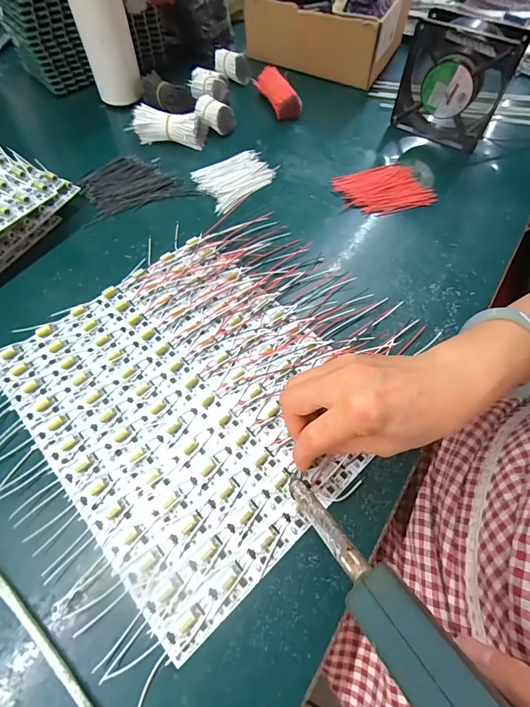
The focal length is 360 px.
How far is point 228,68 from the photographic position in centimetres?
54.7

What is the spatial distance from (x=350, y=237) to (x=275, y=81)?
0.914 feet

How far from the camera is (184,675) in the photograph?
0.742 feet

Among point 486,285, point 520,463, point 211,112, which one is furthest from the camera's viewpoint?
point 211,112

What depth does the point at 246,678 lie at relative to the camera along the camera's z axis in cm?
22.7

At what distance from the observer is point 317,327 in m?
0.350

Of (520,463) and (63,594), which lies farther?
(520,463)

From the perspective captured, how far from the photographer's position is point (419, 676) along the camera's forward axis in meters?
0.137

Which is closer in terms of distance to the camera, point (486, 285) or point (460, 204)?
point (486, 285)

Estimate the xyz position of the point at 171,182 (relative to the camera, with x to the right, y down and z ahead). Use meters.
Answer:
(-0.115, -0.211, 0.447)

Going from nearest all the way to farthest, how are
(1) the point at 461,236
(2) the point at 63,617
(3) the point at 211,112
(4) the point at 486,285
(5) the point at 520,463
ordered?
1. (2) the point at 63,617
2. (5) the point at 520,463
3. (4) the point at 486,285
4. (1) the point at 461,236
5. (3) the point at 211,112

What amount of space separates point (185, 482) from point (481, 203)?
0.458 metres

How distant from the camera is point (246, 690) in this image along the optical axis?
225 mm

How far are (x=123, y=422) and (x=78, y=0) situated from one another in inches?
19.49

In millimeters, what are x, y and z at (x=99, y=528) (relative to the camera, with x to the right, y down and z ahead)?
(-120, 127, 263)

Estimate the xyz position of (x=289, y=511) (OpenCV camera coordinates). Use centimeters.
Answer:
(1.8, 11.8, 27.2)

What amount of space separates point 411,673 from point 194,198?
45.3 centimetres

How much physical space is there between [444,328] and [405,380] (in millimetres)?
160

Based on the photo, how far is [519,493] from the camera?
27.8 cm

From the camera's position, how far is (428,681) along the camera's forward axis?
0.134 m

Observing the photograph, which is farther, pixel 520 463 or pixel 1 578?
pixel 520 463

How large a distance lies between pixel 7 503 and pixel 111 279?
8.75 inches

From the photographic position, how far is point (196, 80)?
1.713 feet
